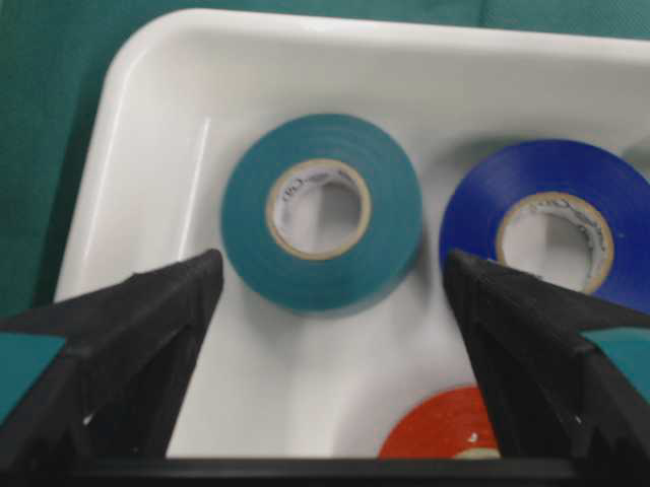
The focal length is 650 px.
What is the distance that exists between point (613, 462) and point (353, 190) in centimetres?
16.1

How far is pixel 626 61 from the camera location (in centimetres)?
19.4

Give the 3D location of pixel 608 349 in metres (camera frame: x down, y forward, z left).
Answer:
(0.016, 0.092, -0.042)

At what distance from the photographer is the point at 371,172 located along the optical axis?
22.3 cm

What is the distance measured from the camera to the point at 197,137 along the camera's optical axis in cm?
25.1

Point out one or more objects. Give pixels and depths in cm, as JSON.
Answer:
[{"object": "teal roll", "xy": [320, 208], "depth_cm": 23.9}, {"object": "blue roll", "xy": [548, 217], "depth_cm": 22.2}]

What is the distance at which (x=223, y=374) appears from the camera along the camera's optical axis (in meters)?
0.235

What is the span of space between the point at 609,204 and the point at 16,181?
226mm

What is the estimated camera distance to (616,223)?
0.676 feet

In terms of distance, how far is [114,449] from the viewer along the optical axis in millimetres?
124

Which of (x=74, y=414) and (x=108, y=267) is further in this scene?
(x=108, y=267)

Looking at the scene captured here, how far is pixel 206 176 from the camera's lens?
0.818 ft

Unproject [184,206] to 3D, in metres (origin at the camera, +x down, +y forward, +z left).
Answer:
(-0.013, 0.246, 0.049)

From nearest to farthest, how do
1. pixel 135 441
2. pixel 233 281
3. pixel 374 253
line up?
pixel 135 441, pixel 374 253, pixel 233 281

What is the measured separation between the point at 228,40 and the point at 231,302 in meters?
0.093

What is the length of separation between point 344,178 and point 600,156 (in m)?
0.085

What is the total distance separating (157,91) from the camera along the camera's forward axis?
0.743 feet

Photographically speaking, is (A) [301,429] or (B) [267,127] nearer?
(A) [301,429]
